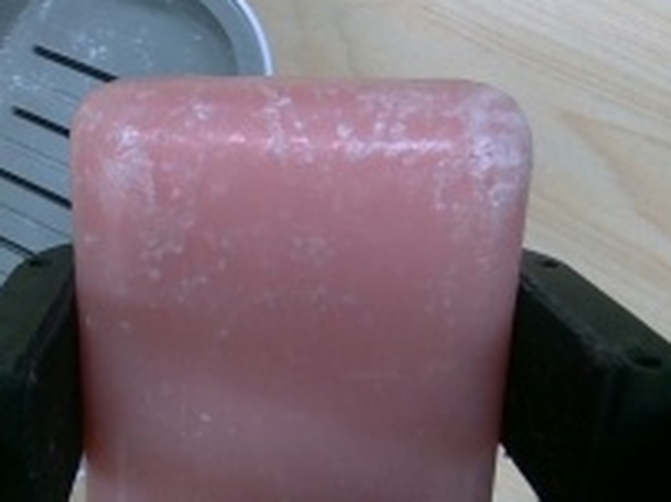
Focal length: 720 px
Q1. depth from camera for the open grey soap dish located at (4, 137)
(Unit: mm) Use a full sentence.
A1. The distance between the lens and the open grey soap dish located at (4, 137) is 175 millimeters.

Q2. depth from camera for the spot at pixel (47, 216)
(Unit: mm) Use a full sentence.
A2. The distance between the lens and the spot at pixel (47, 216) is 175 millimeters.

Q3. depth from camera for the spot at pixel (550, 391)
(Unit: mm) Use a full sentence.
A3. The distance between the lens and the spot at pixel (550, 391) is 83 millimeters.

